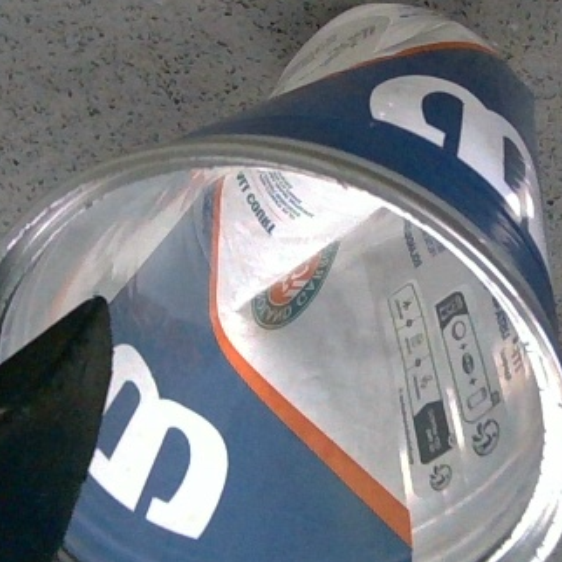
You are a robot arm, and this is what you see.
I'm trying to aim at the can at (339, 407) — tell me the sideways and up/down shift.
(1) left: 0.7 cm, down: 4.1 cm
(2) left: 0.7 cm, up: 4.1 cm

1

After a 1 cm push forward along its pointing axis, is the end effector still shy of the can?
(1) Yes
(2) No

1

